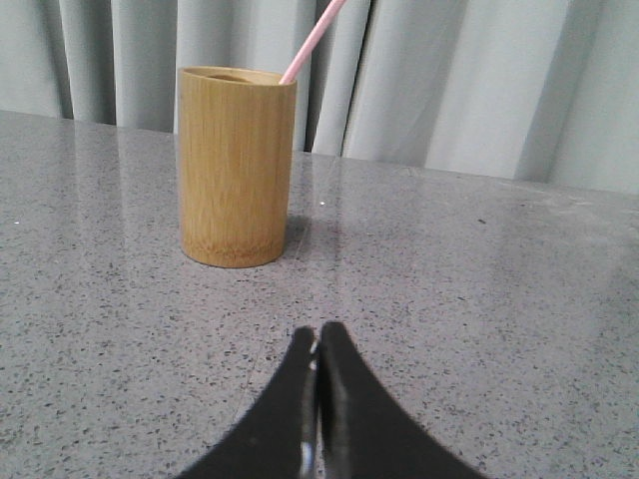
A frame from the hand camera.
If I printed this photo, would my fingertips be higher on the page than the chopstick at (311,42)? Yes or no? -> No.
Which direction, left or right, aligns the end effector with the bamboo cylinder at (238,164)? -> Left.
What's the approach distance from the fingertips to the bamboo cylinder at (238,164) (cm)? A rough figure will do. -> Approximately 21 cm.
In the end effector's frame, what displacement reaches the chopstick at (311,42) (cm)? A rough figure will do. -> Left 1 cm, up 7 cm, forward 26 cm.
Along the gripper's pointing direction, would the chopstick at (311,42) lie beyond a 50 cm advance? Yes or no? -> No.
